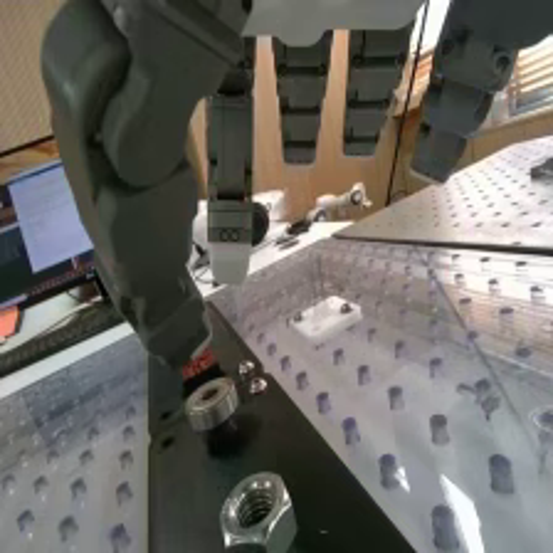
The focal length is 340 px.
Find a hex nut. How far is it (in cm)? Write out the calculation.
Pixel: (257, 514)
Endpoints: (223, 512), (292, 512)
Apparent size = 292 - 223 = 69 px
Actual size ~ 1.9 cm
Distance = focal length * actual size / apparent size = 340 * 1.9 / 69 = 9.4 cm
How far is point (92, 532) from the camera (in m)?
0.14
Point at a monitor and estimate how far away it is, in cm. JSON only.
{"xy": [45, 245], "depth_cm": 91.8}
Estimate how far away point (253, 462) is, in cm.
13.3
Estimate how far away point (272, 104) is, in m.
2.66
